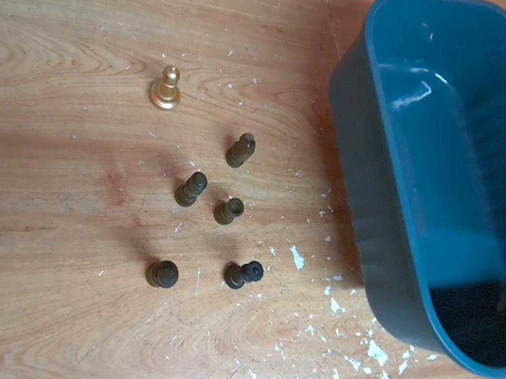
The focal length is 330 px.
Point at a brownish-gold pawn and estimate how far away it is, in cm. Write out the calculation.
Position in the image: (165, 93)
Edges: (164, 67), (164, 109)
Span in pixels = 109 - 67 = 42 px
Actual span ≈ 3.3 cm
Depth = focal length · actual span / span in pixels = 330 · 3.3 / 42 = 25.9 cm
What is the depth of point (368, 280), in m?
0.234
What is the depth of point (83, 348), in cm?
22.7
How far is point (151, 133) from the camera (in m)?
0.268
